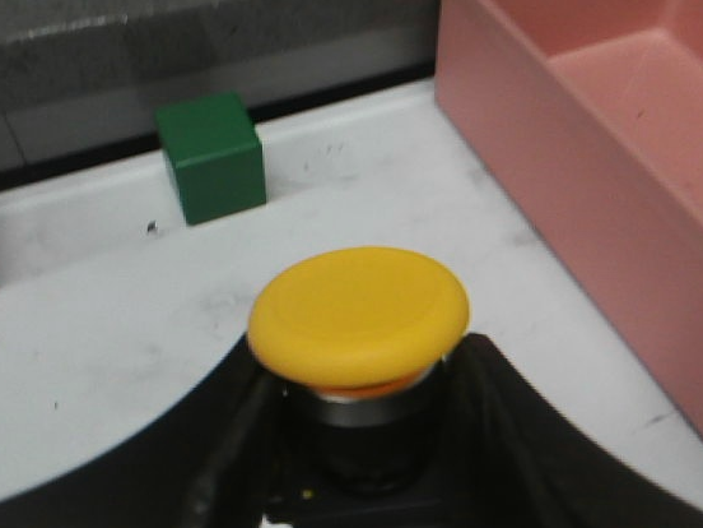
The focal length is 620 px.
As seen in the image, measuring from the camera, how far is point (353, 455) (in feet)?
0.33

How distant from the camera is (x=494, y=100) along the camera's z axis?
0.36 metres

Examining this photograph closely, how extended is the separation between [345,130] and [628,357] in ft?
0.74

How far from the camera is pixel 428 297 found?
103 mm

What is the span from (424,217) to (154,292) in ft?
0.53

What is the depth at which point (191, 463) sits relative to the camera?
73 millimetres

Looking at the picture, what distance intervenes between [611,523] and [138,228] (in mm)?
339

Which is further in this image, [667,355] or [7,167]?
[7,167]

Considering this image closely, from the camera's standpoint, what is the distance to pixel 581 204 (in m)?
0.32

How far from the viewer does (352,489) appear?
0.10 metres

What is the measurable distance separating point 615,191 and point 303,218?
17.6cm

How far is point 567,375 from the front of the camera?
0.32 m

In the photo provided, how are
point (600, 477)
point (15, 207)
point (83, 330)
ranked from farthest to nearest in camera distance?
point (15, 207) > point (83, 330) > point (600, 477)

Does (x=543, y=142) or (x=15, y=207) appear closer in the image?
(x=543, y=142)

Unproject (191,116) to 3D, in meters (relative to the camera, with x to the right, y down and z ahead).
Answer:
(-0.090, -0.083, 0.352)

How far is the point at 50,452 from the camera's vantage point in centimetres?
28.9

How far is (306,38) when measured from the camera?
15.04 inches

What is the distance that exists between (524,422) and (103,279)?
0.30m

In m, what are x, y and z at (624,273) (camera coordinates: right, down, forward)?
(0.136, 0.005, 0.308)

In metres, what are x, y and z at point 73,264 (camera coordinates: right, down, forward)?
(-0.151, 0.000, 0.349)

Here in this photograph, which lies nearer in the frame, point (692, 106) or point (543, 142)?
point (543, 142)

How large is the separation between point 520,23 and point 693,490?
0.31 m

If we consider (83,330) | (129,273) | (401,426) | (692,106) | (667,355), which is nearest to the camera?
(401,426)
